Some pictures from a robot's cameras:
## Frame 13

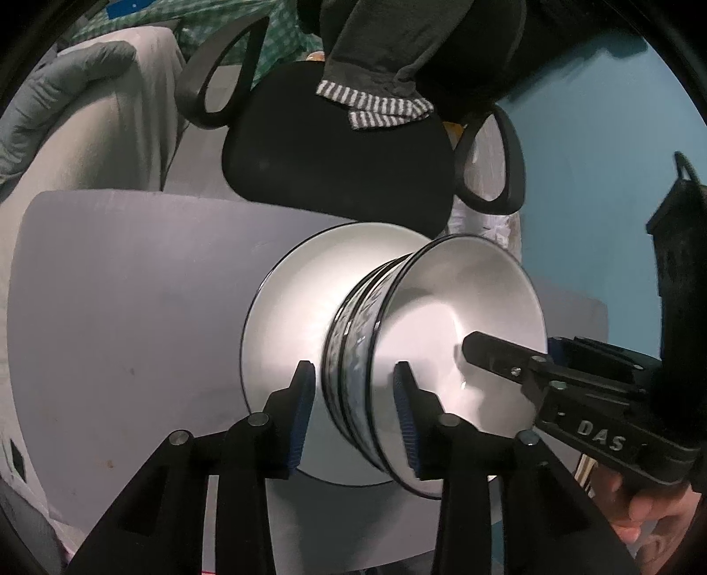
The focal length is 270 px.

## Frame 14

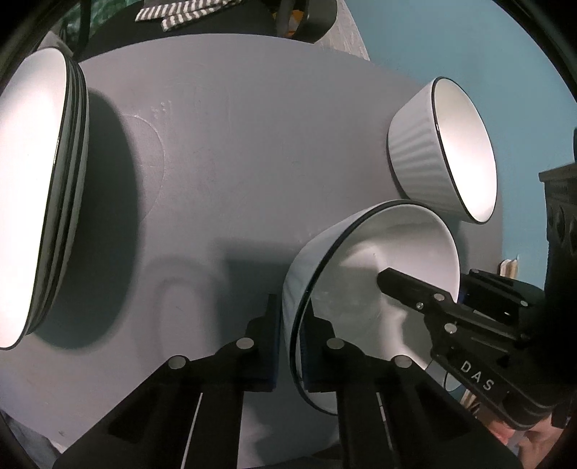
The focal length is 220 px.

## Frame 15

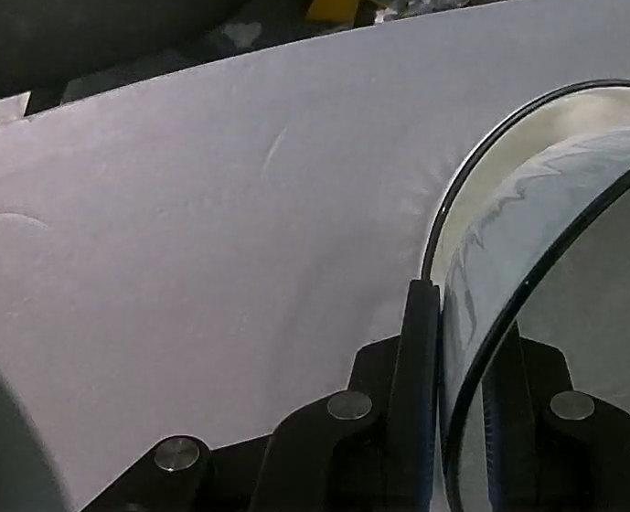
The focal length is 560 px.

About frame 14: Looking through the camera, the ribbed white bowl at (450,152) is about 15.2 cm away.
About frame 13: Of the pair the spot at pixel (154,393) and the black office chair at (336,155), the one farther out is the black office chair at (336,155).
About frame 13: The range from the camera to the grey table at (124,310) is 14.7 cm.
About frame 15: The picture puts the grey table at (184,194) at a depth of 18.4 cm.
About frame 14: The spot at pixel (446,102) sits 11.7 cm from the camera.
